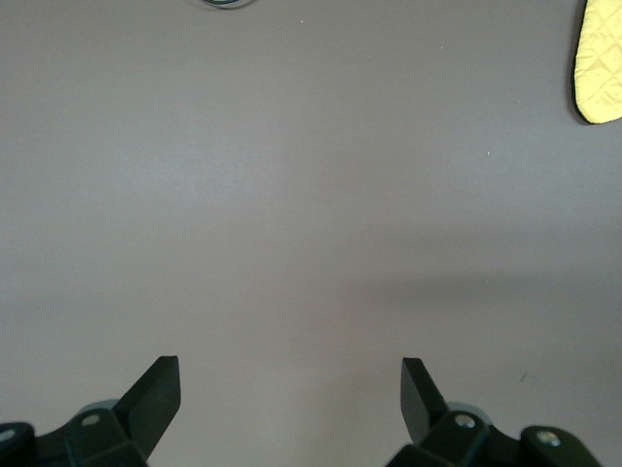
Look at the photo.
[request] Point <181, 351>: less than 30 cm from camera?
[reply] No.
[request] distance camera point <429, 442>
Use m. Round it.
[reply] 0.10
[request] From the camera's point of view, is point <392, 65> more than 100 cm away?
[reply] No.
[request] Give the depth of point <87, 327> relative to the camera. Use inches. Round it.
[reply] 25
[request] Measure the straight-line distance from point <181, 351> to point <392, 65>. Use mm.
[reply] 580
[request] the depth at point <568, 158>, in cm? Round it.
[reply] 59
